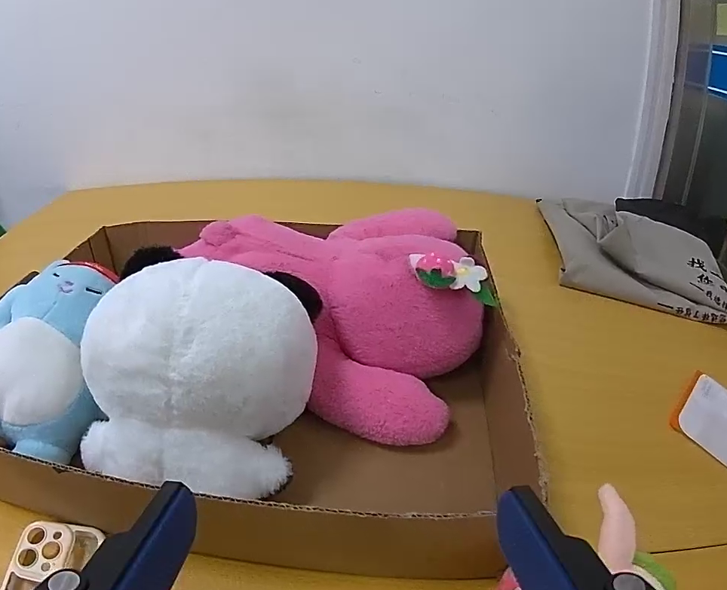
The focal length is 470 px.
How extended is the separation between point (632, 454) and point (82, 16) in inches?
48.17

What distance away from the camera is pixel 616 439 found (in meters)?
0.345

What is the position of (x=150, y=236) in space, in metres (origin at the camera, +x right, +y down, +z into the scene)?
(-0.258, -0.077, 0.523)

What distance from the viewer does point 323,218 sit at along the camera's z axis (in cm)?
74.8

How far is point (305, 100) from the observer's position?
869mm

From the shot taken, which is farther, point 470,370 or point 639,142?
point 639,142

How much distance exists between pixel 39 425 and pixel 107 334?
0.328 ft

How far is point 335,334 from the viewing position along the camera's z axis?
36.2 cm

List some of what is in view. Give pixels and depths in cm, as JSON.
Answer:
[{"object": "grey bag", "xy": [644, 255], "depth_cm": 58.5}]

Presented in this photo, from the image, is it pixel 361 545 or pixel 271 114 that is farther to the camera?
pixel 271 114

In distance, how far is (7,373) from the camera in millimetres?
255

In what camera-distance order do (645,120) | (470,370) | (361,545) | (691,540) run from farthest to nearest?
(645,120)
(470,370)
(691,540)
(361,545)

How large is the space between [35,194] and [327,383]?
3.640ft

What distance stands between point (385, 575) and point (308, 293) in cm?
20.0

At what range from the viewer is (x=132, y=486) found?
201 mm

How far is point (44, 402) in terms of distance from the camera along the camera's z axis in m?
0.261

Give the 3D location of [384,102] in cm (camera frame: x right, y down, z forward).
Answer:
(4.3, -38.4, 86.3)

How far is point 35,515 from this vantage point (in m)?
0.249
